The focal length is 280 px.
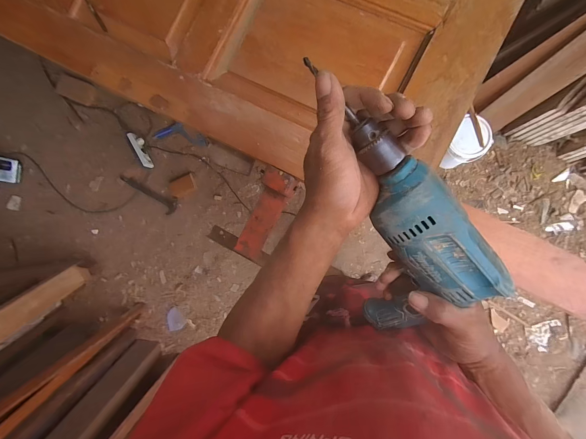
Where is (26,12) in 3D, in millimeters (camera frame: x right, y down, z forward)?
(-622, -483, 650)

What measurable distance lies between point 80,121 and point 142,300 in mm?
1063

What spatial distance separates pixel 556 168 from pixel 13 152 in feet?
9.31

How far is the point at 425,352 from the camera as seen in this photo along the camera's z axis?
0.32m

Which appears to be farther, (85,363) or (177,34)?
(85,363)

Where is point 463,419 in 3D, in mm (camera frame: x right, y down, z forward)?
(133, 156, 217)

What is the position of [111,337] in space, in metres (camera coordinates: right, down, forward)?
(-0.781, 0.507, 1.197)

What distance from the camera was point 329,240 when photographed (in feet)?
0.89

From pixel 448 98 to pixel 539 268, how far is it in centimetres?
34.4

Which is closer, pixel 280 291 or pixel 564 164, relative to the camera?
pixel 280 291

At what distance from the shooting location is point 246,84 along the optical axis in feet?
1.89

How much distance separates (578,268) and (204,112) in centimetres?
74.4

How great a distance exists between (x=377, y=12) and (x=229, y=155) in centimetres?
40.9

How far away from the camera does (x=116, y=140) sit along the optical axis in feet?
4.85

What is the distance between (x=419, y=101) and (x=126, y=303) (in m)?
1.51

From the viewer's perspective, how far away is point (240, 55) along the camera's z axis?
22.98 inches

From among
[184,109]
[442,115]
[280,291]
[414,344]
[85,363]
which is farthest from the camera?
[85,363]

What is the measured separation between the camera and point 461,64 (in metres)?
0.52

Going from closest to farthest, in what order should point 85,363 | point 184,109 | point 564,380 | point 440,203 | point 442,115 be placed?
point 440,203 → point 442,115 → point 184,109 → point 85,363 → point 564,380

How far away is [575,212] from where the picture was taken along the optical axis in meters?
1.26

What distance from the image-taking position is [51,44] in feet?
2.12

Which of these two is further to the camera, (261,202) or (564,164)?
(564,164)

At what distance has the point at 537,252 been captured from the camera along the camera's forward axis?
48.6 centimetres
